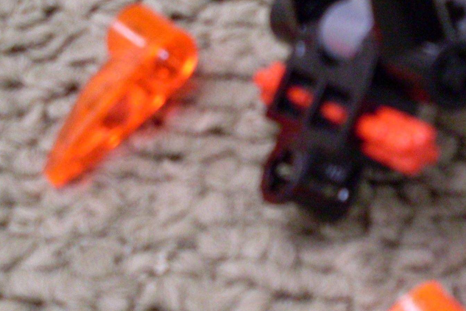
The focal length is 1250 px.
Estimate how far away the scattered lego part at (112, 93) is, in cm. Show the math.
Opposite edges: (167, 17), (54, 185)
Physical size ≈ 2.4 cm
Size in pixels = √((167 - 54)² + (185 - 17)²) = 202 px
Depth = focal length × physical size / size in pixels = 1250 × 2.4 / 202 = 14.9 cm
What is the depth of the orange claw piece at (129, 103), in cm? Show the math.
Opposite edges: (169, 19), (58, 186)
Physical size ≈ 2.4 cm
Size in pixels = √((169 - 58)² + (186 - 19)²) = 201 px
Depth = focal length × physical size / size in pixels = 1250 × 2.4 / 201 = 14.9 cm
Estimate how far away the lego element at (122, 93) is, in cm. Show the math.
Opposite edges: (146, 5), (55, 185)
Physical size ≈ 2.4 cm
Size in pixels = √((146 - 55)² + (185 - 5)²) = 202 px
Depth = focal length × physical size / size in pixels = 1250 × 2.4 / 202 = 14.9 cm
